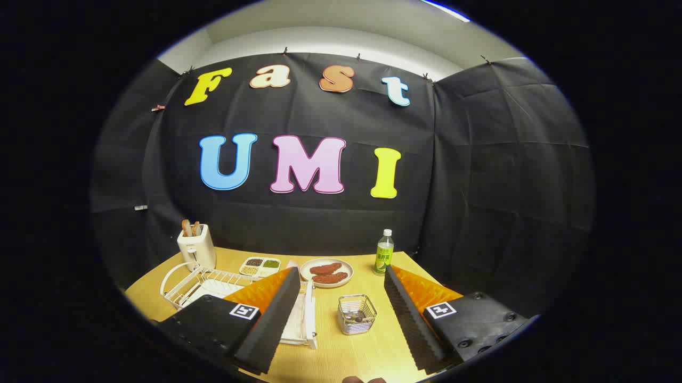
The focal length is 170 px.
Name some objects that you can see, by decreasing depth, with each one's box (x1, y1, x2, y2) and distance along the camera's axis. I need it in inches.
- yellow letter: [370, 148, 401, 198]; 34.5 in
- purple letter M: [270, 135, 346, 194]; 30.9 in
- blue letter U: [199, 134, 257, 190]; 25.2 in
- brown steak: [310, 262, 342, 275]; 23.4 in
- white plate: [299, 258, 353, 288]; 22.7 in
- green plastic bottle: [374, 229, 394, 276]; 22.6 in
- brown steak: [312, 272, 348, 284]; 20.8 in
- white divided tray: [239, 256, 281, 278]; 20.8 in
- metal wire basket: [337, 294, 377, 335]; 13.4 in

